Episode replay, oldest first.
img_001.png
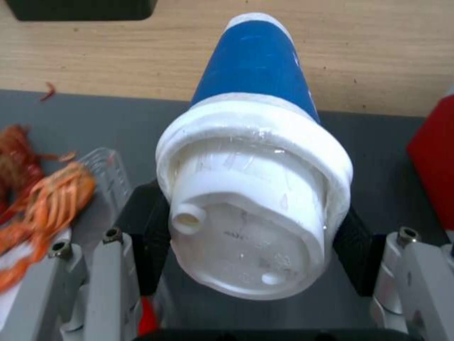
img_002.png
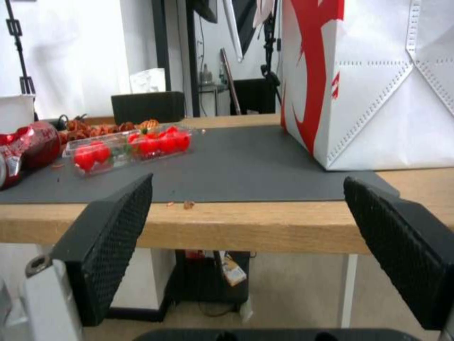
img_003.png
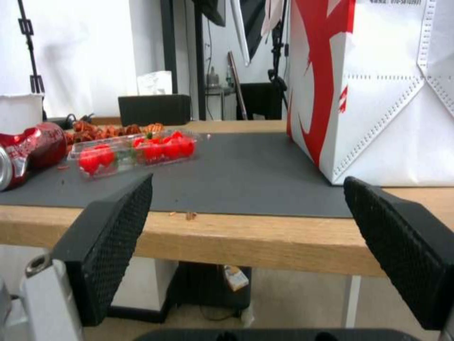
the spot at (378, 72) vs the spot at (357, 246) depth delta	69 mm
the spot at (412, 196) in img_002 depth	225 mm
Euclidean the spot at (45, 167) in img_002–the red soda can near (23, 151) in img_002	56 mm
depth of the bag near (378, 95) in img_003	258 mm
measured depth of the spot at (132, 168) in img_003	371 mm
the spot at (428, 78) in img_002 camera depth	264 mm
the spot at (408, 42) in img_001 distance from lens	314 mm
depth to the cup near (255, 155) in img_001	81 mm
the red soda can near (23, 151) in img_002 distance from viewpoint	336 mm
